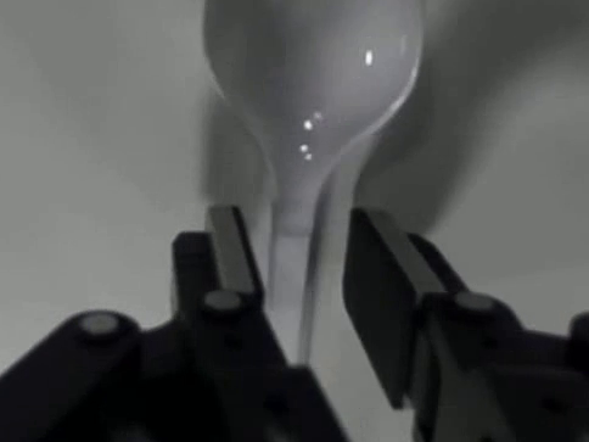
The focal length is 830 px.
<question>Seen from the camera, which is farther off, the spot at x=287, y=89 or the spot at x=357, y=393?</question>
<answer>spot at x=357, y=393</answer>
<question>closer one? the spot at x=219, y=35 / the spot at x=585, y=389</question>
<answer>spot at x=585, y=389</answer>
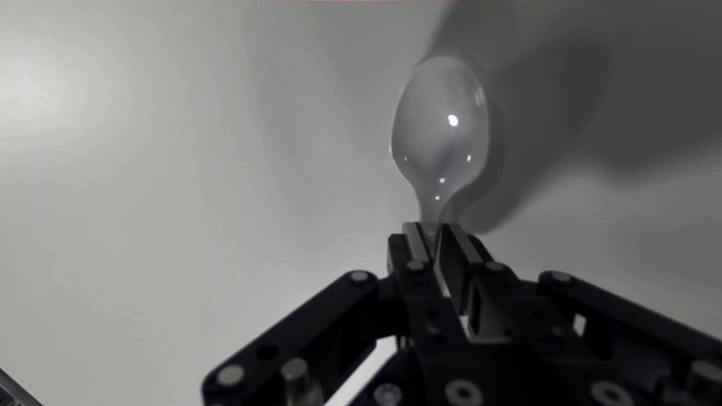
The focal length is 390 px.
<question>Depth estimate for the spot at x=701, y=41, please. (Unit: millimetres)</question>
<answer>119</answer>
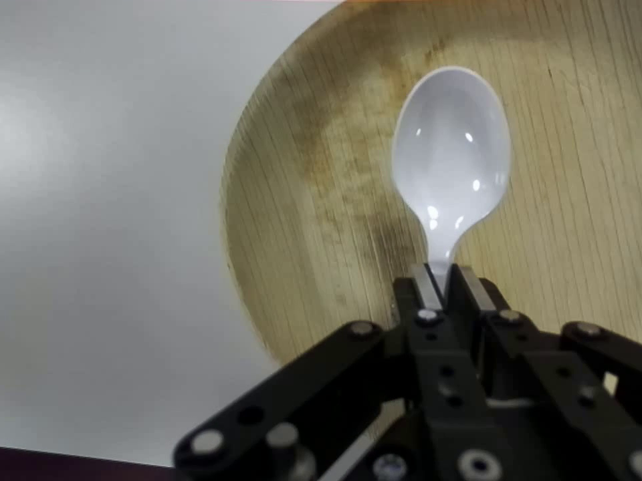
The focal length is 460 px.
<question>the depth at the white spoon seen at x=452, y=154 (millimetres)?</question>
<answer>164</answer>
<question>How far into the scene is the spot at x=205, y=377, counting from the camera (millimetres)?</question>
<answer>324</answer>
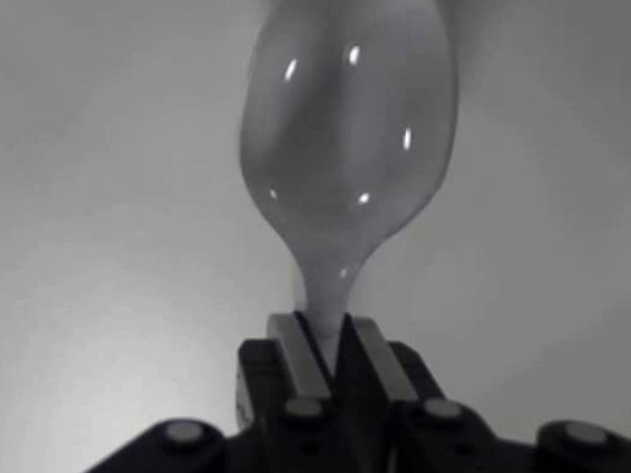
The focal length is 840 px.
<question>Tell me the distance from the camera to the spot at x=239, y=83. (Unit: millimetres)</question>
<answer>172</answer>
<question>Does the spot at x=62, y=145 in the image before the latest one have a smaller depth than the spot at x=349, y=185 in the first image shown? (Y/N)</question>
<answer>N</answer>
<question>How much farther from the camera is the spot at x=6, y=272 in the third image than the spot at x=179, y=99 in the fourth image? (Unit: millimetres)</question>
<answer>165</answer>
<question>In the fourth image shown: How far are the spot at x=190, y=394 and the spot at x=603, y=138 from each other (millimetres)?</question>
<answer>114</answer>
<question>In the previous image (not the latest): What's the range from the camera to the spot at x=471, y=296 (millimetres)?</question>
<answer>137</answer>
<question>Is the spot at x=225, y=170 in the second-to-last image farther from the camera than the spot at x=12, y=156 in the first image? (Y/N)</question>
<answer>Y</answer>
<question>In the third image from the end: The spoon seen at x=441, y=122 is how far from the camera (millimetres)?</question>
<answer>157</answer>
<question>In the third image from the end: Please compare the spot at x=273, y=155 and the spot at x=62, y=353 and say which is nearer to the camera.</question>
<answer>spot at x=273, y=155</answer>
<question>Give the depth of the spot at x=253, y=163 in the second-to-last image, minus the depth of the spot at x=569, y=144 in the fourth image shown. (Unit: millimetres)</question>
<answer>33</answer>
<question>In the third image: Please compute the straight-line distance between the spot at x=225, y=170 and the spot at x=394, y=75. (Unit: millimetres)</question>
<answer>89</answer>
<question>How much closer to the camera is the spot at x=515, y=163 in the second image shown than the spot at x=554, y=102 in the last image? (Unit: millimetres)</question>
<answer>30</answer>
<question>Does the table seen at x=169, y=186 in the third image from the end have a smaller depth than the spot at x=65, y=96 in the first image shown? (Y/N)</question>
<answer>N</answer>
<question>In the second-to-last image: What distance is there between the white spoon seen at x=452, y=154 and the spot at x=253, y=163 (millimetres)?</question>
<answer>98</answer>
